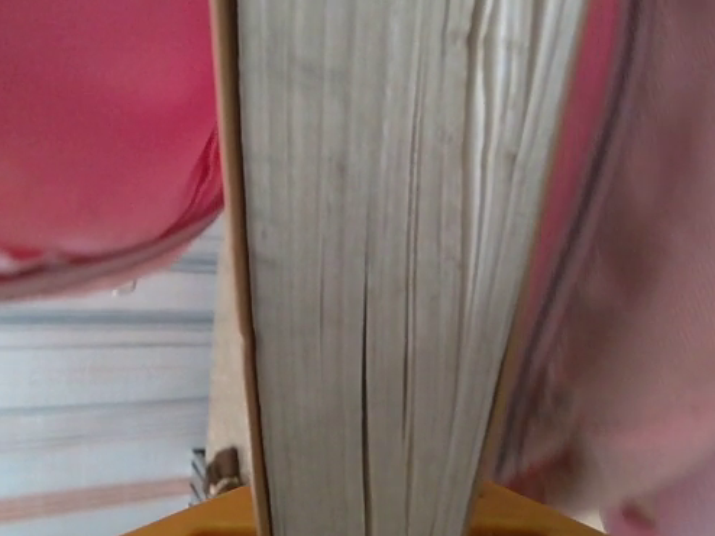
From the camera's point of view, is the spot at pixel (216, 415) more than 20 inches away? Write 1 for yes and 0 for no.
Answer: 1
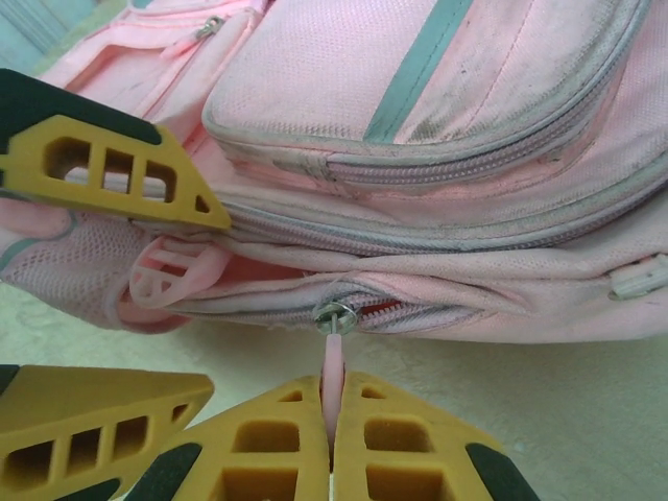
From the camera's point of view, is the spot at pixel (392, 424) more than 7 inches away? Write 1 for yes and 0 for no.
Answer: 0
